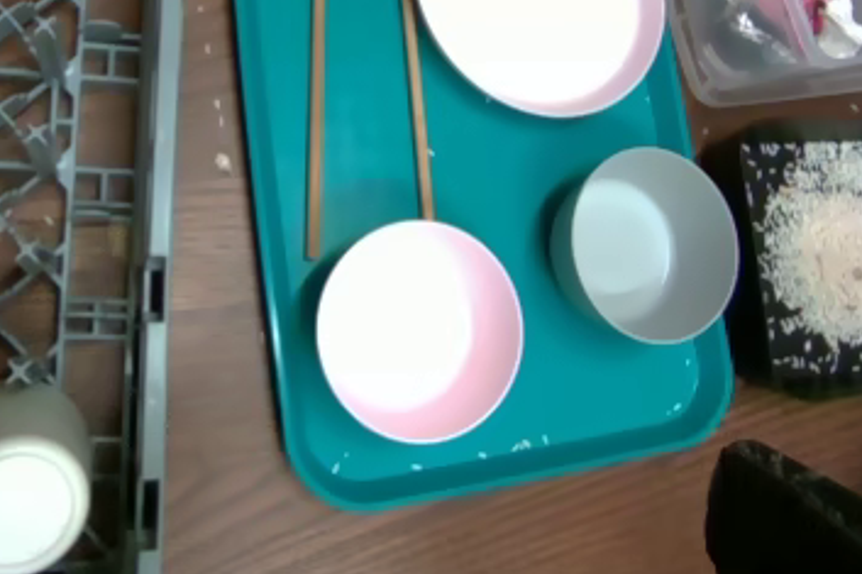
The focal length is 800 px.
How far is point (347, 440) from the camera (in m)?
0.460
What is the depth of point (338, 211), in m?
0.481
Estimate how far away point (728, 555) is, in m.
0.091
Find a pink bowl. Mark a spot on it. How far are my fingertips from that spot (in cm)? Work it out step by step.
Where the fingertips would meet: at (324, 471), depth ≈ 9.5 cm
Pink bowl: at (418, 306), depth ≈ 46.1 cm
Ahead = object depth - fingertip depth = 46.1 - 9.5 = 36.6 cm
Right of the fingertips ≈ 5.1 cm
Down from the fingertips ≈ 3.4 cm
Distance = √(ahead² + right² + down²) = √(36.6² + 5.1² + 3.4²) = 37.1 cm
